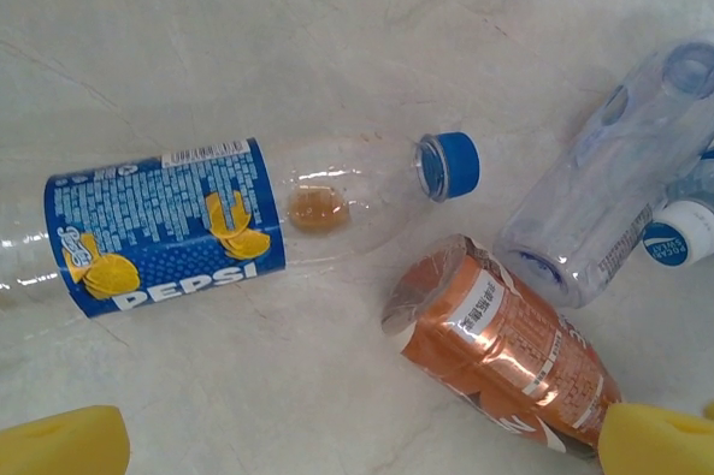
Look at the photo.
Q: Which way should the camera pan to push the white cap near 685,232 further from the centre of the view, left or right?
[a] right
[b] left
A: [b] left
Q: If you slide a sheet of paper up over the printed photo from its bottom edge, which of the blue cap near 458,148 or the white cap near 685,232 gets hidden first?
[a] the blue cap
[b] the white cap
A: [b] the white cap
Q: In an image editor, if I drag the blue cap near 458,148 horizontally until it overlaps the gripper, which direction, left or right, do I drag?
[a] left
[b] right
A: [a] left
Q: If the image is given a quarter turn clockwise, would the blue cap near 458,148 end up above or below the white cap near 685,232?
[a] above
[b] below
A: [a] above
